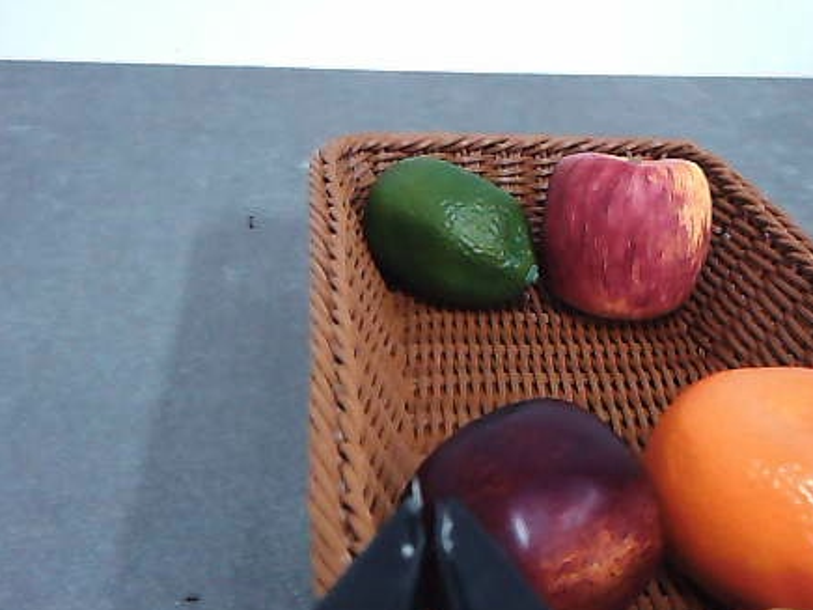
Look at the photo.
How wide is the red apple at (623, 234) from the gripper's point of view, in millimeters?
66 millimeters.

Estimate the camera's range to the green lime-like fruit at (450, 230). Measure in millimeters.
348 millimeters.

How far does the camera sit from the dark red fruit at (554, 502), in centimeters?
20.0 centimeters.

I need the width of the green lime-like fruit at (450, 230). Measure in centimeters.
7.9 centimeters.

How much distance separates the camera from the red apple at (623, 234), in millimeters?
335 millimeters.

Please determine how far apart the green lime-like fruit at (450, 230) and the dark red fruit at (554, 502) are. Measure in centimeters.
17.0 centimeters.

